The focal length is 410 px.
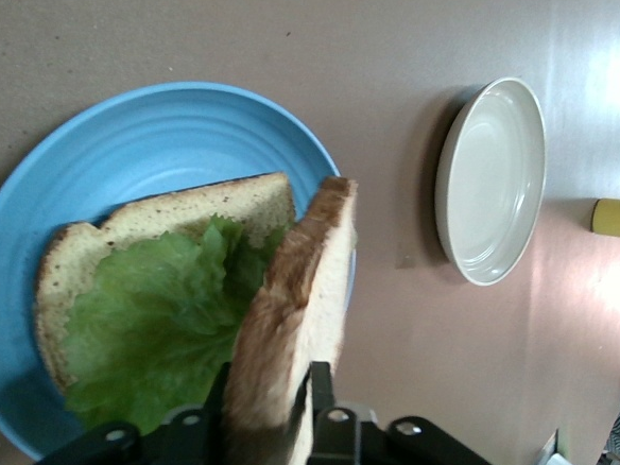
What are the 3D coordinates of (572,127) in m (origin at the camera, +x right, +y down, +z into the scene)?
(0.365, -0.145, 0.571)

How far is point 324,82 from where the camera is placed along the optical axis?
26.7 cm

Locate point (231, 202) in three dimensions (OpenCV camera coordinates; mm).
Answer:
(-41, -16, 218)

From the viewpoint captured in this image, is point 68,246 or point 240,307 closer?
point 68,246

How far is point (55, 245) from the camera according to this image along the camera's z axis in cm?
16.9

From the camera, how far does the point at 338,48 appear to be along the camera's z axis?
0.270 metres

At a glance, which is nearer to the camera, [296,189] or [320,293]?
[320,293]

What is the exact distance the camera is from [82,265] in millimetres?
172

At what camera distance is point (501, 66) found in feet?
1.364

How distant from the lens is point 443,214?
13.96 inches

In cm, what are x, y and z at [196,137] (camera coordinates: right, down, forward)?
(-5.7, -4.8, 20.7)

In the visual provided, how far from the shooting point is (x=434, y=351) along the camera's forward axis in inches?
16.44

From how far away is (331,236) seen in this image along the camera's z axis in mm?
162

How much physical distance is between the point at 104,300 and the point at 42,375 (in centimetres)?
4.6

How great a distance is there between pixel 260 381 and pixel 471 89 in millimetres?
356

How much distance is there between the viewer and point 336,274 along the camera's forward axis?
6.87 inches

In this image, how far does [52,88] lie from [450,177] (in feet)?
0.932

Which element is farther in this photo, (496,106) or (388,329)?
(496,106)

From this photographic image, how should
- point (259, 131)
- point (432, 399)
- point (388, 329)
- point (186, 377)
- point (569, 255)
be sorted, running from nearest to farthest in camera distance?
point (186, 377) → point (259, 131) → point (388, 329) → point (432, 399) → point (569, 255)

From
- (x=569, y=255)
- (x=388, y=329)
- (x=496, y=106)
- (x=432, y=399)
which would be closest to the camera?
(x=388, y=329)

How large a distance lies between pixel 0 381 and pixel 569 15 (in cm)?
64.9

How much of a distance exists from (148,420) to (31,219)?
3.92 inches

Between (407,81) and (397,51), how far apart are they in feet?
0.079
